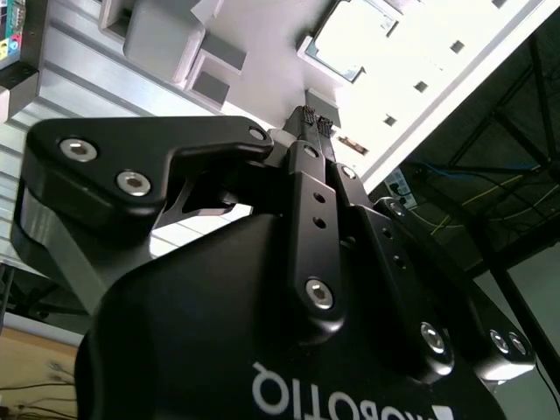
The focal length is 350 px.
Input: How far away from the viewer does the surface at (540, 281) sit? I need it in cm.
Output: The camera is separated from the surface at (540, 281) by 111.1 cm.
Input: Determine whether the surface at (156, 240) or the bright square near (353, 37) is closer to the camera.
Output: Looking at the surface at (156, 240) and the bright square near (353, 37), the camera sits closer to the bright square near (353, 37).
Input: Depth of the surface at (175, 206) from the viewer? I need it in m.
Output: The camera sees the surface at (175, 206) at a depth of 0.108 m.
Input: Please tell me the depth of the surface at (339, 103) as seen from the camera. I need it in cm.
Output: The surface at (339, 103) has a depth from the camera of 31.6 cm.
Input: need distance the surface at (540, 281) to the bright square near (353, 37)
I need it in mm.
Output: The real-world distance between the surface at (540, 281) and the bright square near (353, 37) is approximately 1217 mm.
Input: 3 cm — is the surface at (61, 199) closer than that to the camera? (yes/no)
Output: no
